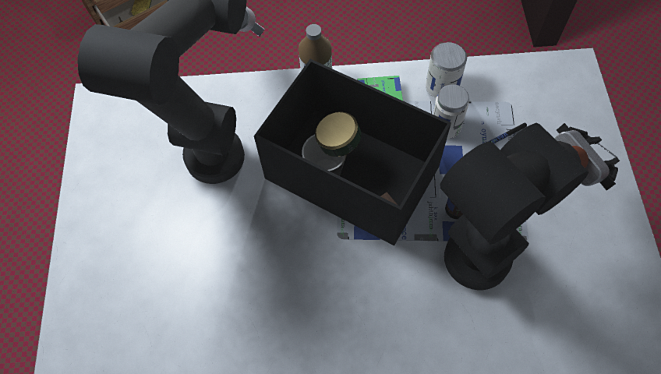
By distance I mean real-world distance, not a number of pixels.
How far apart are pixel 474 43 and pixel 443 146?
1.54 metres

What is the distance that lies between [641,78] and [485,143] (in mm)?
1989

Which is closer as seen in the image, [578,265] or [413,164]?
[578,265]

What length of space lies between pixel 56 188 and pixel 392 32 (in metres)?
1.48

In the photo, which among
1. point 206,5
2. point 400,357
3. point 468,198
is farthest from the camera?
point 400,357

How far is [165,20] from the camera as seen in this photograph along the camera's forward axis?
89.1 cm

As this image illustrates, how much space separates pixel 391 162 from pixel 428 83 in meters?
0.20

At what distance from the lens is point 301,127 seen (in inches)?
51.82

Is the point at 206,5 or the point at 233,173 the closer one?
the point at 206,5

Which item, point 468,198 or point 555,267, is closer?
point 468,198

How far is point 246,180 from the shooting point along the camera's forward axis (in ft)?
4.19

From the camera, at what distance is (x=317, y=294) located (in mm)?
1166

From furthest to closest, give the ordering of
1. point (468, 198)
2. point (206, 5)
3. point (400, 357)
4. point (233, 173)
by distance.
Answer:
point (233, 173)
point (400, 357)
point (206, 5)
point (468, 198)

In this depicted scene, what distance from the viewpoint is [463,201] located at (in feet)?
2.70

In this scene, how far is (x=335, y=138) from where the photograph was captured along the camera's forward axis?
1.16m

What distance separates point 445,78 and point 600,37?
5.329ft

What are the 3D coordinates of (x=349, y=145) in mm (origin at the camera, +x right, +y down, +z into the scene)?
(36, -78, 1158)

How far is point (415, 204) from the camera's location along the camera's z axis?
121.1 cm

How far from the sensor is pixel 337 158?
4.152 ft

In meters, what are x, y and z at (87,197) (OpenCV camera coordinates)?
(-0.498, 0.022, 1.269)

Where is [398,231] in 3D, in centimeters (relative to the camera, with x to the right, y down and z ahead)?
(12.8, 8.4, 116.3)

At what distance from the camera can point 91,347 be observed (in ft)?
3.71

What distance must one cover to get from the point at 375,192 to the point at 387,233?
0.376 ft
